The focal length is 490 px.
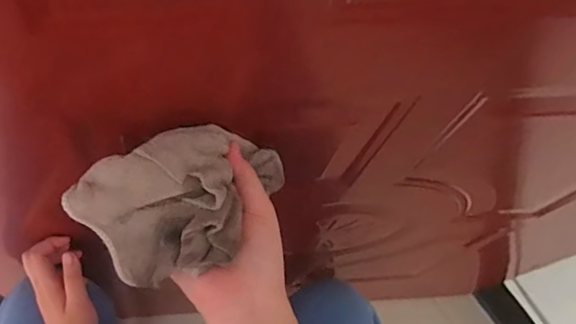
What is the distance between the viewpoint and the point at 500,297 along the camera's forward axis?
115.6 cm

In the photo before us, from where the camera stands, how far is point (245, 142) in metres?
0.37

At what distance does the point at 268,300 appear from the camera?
30.6 cm

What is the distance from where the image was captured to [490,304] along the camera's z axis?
1.16m

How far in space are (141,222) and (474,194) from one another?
39.8 cm

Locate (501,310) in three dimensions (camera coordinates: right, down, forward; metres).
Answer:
(0.447, 0.328, 1.157)

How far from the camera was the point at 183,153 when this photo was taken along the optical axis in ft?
0.99

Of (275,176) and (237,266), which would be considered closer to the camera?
(237,266)

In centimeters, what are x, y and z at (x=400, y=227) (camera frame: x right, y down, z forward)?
(13.4, 8.5, 64.9)

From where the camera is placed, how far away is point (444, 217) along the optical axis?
630 millimetres

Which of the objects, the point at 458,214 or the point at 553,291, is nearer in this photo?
the point at 458,214

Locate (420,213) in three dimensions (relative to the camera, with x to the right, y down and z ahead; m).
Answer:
(0.150, 0.063, 0.622)

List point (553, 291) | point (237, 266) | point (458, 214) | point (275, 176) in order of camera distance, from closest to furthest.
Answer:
1. point (237, 266)
2. point (275, 176)
3. point (458, 214)
4. point (553, 291)

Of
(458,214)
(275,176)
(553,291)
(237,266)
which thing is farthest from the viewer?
(553,291)

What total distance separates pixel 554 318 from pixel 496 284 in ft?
0.38

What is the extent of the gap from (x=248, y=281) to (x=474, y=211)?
376 mm

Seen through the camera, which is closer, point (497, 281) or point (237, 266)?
point (237, 266)

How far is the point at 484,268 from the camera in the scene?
1168 millimetres

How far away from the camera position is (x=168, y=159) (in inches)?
11.59

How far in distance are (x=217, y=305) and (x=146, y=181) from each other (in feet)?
0.30

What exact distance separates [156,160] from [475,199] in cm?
40.8

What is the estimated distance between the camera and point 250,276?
30.2 centimetres

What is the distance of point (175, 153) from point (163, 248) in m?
0.06
